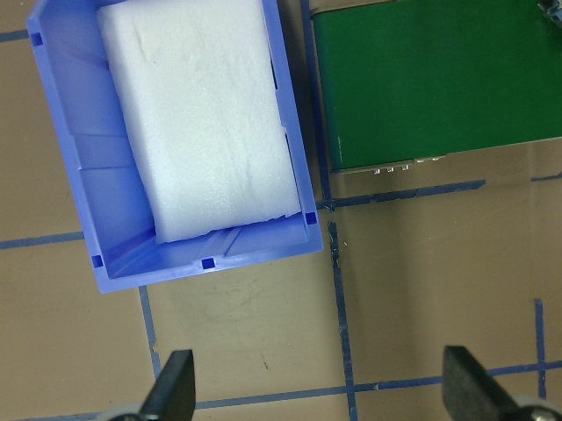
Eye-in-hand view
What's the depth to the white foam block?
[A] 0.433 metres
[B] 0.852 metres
A
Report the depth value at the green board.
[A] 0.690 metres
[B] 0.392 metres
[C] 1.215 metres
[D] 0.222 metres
B
